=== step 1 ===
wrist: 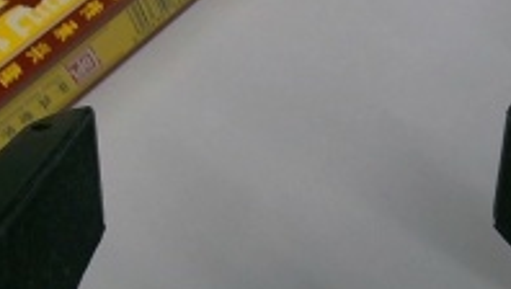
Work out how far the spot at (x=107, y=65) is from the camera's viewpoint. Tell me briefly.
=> 19.0 cm, roughly.
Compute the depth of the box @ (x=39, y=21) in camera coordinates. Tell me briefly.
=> Close to 17.8 cm.
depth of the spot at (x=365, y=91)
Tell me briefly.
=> Roughly 17.7 cm.
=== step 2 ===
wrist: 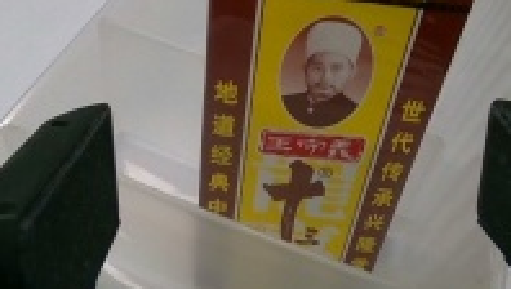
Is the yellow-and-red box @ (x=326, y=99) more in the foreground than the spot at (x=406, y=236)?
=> yes
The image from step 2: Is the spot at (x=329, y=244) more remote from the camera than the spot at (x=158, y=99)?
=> no
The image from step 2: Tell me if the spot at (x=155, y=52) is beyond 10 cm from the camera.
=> yes
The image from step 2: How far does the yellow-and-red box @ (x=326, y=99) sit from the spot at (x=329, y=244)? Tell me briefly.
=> Approximately 5.7 cm.
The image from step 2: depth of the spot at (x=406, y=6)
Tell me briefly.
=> I'd say 12.6 cm.
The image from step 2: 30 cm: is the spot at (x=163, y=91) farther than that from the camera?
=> no
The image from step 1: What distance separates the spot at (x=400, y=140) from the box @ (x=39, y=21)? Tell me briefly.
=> Around 12.0 cm, point to point.
